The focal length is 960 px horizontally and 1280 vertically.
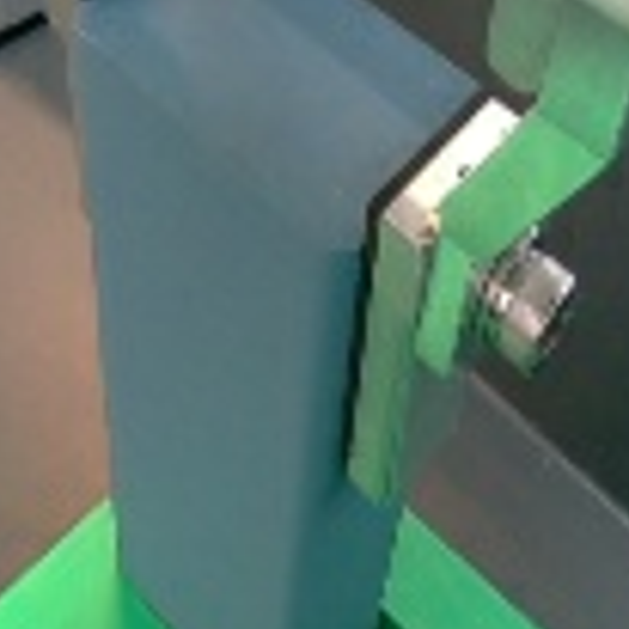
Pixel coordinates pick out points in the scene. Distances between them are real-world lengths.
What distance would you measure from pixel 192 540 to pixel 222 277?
0.052 meters

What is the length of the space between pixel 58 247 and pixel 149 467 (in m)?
0.186

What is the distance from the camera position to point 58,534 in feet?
0.869

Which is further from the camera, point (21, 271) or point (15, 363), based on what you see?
point (21, 271)

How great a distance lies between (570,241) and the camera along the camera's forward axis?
0.948 ft

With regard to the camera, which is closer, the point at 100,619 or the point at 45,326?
the point at 100,619

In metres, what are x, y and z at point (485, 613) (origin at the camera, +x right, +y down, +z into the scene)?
(0.036, 0.048, 0.202)

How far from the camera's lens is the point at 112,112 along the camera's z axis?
0.422 feet

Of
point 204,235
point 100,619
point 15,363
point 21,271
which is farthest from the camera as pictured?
point 21,271

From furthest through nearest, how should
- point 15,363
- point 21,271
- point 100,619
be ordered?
point 21,271
point 15,363
point 100,619

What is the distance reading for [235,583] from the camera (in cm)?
16.2

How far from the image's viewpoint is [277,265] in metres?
0.119

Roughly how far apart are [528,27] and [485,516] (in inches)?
7.38

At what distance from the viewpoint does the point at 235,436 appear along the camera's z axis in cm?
14.2

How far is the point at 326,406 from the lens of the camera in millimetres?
129

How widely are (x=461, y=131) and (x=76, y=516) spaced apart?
18.1 centimetres

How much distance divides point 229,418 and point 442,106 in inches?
1.76

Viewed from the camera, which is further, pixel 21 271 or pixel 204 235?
pixel 21 271

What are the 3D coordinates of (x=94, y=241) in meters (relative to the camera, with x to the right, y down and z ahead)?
(-0.034, -0.008, 0.146)

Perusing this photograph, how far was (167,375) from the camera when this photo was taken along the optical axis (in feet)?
0.484

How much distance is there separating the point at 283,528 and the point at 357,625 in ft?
0.150

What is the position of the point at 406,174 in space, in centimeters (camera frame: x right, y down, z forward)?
(1.1, -1.2, 11.9)

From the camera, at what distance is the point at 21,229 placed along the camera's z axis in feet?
1.118
